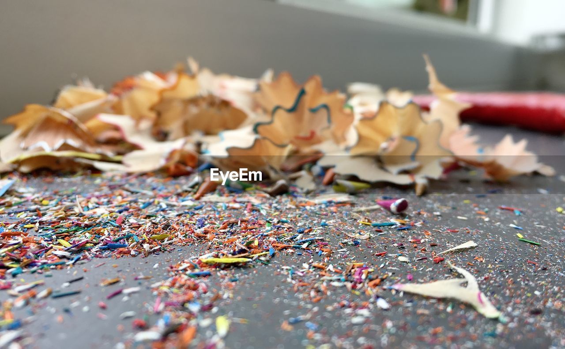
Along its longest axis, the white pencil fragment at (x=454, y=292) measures 0.5 in.
